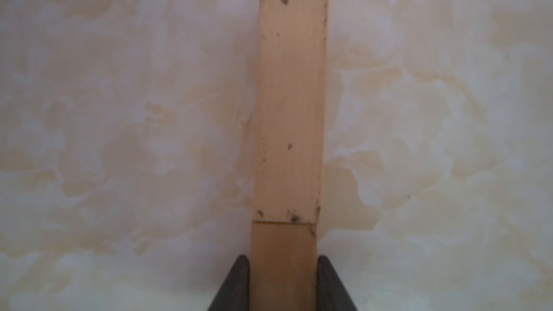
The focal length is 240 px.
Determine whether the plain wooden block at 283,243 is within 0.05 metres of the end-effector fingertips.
yes
